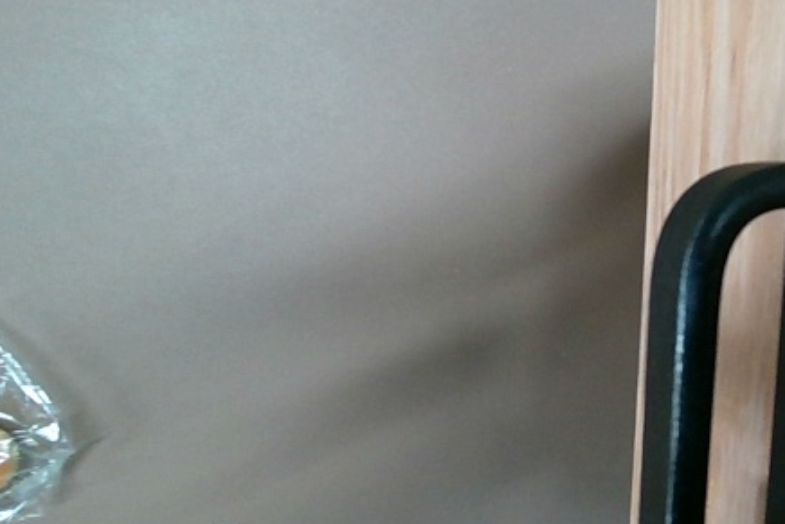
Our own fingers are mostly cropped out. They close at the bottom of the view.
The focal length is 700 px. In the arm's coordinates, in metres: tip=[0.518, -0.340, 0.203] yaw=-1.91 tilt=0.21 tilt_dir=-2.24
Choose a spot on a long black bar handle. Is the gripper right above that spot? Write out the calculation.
Long black bar handle: at (730, 198)
Spot straight below the gripper: (392, 299)
Error right in the picture ≈ 0.040 m
Error up in the picture ≈ 0.076 m
Picture right, in the arm's axes = (cos(yaw), sin(yaw)) = (cos(-1.91), sin(-1.91)) = (-0.333, -0.943)
Picture up, in the arm's axes = (-sin(yaw), cos(yaw)) = (0.943, -0.333)
Move = error right · picture right + error up · picture up = 0.040 · (-0.333, -0.943) + 0.076 · (0.943, -0.333) = (0.058, -0.063) m
Target = tip + move = (0.518, -0.340) + (0.058, -0.063) = (0.576, -0.403) m
Length of the move = √(0.058² + (-0.063)²) = 0.086 m
Lined up (within 0.02 m)? 0.086 ≥ 0.02, so no
